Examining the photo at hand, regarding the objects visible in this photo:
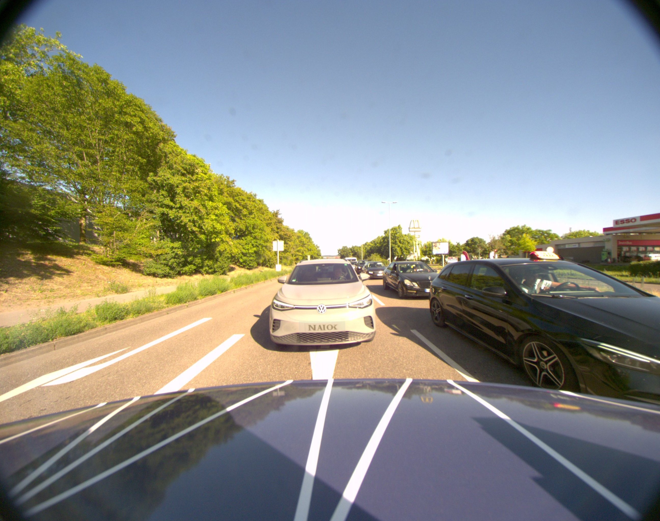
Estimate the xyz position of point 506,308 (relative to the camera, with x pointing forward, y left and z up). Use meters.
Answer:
(3.10, -2.34, -0.61)

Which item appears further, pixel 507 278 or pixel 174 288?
pixel 174 288

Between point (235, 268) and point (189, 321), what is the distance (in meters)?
20.9

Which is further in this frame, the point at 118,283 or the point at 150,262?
the point at 150,262

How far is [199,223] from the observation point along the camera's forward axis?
14724mm

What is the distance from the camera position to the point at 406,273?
11.8 metres

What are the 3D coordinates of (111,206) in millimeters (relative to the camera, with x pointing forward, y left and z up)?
(16019, 15179, 3889)

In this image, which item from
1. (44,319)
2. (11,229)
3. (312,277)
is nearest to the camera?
(312,277)

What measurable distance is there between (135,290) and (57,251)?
517 centimetres

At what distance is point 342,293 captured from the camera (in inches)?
172

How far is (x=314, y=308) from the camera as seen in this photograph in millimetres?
3782

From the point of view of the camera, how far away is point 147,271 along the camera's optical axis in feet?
45.6

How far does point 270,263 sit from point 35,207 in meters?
29.7

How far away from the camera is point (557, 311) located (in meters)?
2.79

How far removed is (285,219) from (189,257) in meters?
30.9

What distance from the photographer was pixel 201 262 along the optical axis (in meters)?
18.3

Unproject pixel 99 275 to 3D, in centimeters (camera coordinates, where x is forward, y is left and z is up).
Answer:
(1189, 1187, -64)

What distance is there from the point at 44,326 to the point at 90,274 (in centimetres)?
764

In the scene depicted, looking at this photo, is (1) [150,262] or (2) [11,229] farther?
(1) [150,262]

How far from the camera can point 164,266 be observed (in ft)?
48.0

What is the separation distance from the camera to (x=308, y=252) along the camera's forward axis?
253 feet

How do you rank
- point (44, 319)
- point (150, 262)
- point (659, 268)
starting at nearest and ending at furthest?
point (44, 319), point (150, 262), point (659, 268)

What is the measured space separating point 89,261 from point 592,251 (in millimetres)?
60387
